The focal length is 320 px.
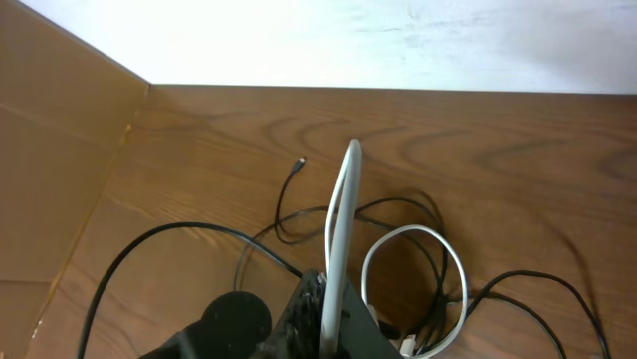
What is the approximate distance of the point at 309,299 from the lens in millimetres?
71

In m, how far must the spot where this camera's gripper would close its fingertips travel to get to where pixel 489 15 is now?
0.373

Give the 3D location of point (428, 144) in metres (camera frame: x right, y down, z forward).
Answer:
(0.170, -0.051, 0.486)

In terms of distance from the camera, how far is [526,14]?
12.84 inches

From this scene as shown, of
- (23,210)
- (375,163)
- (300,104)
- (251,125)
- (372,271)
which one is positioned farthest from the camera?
(23,210)

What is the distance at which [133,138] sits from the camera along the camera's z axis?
3.002 feet

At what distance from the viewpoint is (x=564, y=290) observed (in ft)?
1.166

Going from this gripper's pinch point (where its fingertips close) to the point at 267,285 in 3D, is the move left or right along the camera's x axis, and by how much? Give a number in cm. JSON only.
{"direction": "left", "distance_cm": 8.1}

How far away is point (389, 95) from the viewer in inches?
21.45

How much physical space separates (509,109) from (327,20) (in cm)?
27.8

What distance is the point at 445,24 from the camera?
37.3cm

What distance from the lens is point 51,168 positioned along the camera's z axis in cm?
80.4

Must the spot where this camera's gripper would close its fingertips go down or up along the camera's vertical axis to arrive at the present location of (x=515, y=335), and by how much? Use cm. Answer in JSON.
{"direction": "down", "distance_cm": 14.4}

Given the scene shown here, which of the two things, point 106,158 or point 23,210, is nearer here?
point 23,210

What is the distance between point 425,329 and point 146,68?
86.7 centimetres

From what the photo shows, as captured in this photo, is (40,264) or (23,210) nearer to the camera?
(23,210)

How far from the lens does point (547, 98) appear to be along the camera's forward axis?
42.4cm

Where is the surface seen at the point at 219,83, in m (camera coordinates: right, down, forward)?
(-0.232, -0.229, 0.778)

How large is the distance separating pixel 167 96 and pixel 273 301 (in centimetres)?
66.1

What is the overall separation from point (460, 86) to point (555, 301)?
305mm

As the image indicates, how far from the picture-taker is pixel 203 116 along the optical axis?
2.575 ft

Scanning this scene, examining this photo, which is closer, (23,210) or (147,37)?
(147,37)

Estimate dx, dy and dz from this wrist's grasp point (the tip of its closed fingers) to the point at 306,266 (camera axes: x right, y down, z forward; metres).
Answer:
(-0.015, 0.108, 0.426)

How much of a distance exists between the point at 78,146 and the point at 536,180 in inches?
39.73

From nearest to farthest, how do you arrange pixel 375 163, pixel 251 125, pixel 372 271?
pixel 372 271 → pixel 375 163 → pixel 251 125

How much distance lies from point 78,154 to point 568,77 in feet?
3.424

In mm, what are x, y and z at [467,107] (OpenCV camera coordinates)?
(224, -104, 474)
